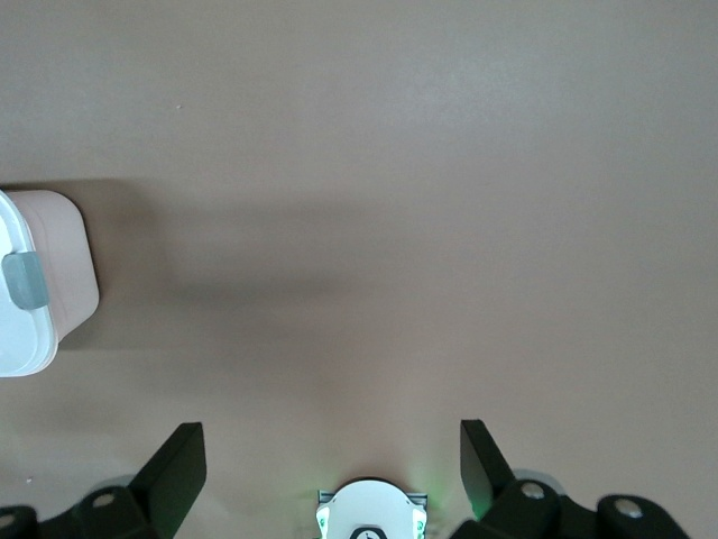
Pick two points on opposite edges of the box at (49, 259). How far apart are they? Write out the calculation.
Real size: about 22.3 cm
Edge pixels: (49, 191), (49, 363)
Size in the image = 363 - 191 = 172 px
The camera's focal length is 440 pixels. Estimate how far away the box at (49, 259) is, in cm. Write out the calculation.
Distance = focal length * real size / size in the image = 440 * 22.3 / 172 = 57.0 cm
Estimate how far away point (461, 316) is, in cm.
63.3
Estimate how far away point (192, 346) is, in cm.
67.0
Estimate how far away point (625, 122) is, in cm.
54.4
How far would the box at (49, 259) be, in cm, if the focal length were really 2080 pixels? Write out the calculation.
Distance = focal length * real size / size in the image = 2080 * 22.3 / 172 = 269.7 cm
